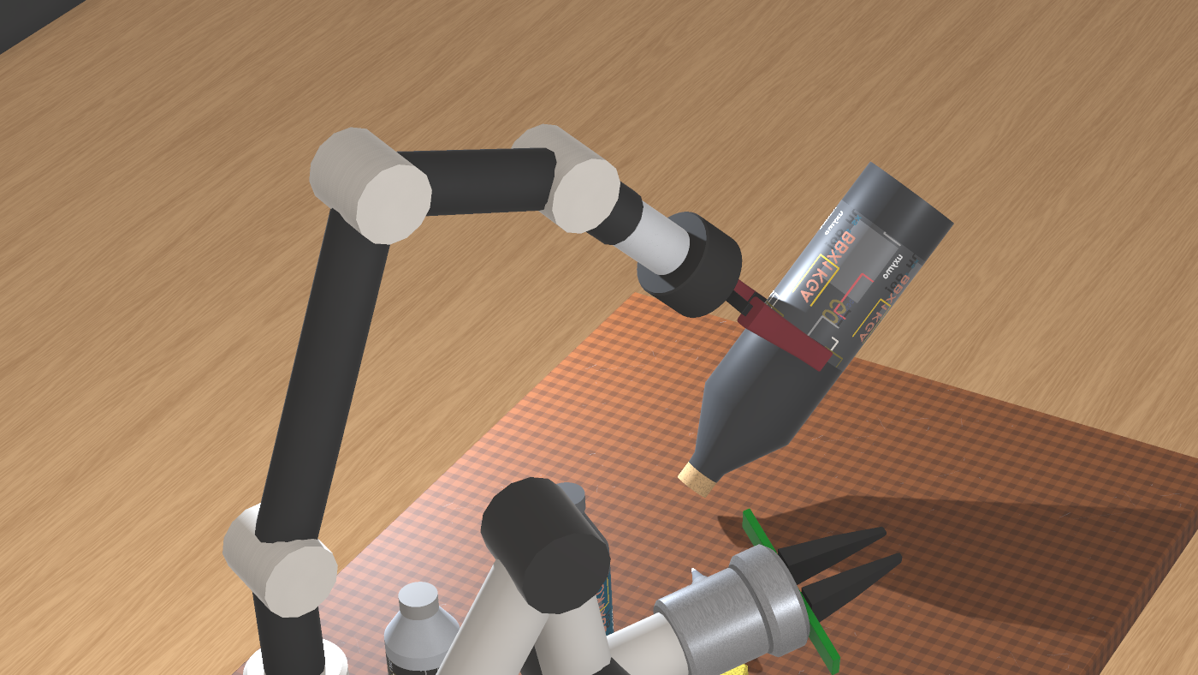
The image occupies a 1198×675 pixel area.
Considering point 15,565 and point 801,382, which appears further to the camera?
point 15,565

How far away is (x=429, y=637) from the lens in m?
2.078

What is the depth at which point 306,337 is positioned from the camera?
201.2cm

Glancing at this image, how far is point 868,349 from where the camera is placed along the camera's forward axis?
3779 millimetres

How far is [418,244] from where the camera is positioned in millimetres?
4058

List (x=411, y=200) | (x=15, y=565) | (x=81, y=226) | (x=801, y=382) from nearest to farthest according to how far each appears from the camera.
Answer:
(x=411, y=200)
(x=801, y=382)
(x=15, y=565)
(x=81, y=226)

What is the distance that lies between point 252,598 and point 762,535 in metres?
1.556

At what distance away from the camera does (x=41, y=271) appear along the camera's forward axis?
4.042m

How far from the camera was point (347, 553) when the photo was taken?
345.7 centimetres

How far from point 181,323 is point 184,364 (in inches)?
4.15

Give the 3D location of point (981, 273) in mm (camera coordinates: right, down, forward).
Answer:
(547, -91, 3925)

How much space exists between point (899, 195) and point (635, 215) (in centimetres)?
25.3

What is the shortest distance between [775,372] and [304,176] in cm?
206.5

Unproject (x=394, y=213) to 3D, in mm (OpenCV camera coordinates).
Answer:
(-146, -88, 1963)

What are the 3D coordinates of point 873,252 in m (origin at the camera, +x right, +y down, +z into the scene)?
(0.227, -0.070, 2.271)

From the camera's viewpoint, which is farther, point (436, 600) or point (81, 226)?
point (81, 226)

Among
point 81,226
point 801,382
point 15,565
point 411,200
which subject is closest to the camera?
point 411,200

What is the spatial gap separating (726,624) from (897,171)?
7.717 ft

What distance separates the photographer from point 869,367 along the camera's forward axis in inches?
99.19

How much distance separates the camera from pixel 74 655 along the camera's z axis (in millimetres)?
3317

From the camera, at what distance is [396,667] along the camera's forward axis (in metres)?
2.092

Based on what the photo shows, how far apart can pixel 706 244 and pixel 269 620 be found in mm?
453

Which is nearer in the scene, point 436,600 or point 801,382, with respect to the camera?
point 436,600
